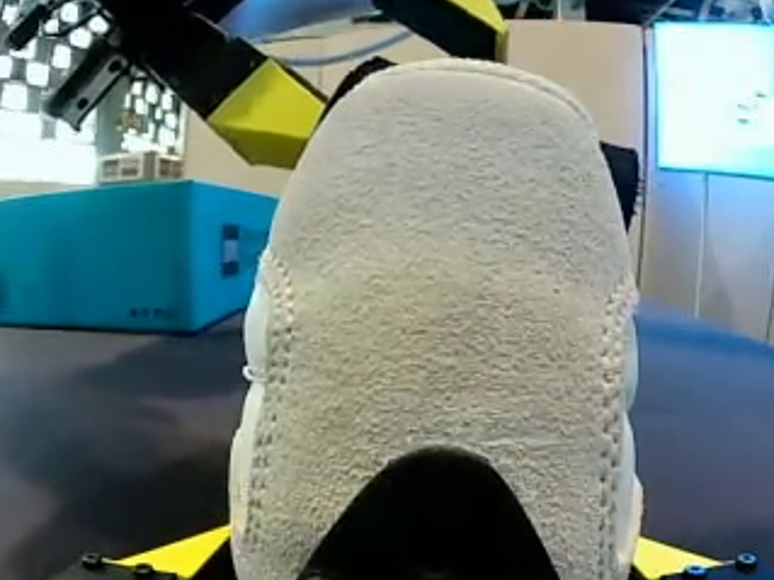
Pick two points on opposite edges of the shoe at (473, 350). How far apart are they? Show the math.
Actual span ~ 6.6 cm
Edges: (245, 337), (635, 360)
Span in pixels = sqrt((635 - 245)**2 + (360 - 337)**2) = 391 px
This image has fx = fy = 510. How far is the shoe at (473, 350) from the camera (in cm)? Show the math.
Distance = focal length * actual span / span in pixels = 510 * 6.6 / 391 = 8.6 cm
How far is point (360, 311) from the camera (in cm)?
7.9
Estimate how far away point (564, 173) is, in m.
0.084
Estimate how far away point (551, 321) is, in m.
0.078
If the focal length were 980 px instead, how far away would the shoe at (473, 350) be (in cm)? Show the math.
Distance = focal length * actual span / span in pixels = 980 * 6.6 / 391 = 16.5 cm
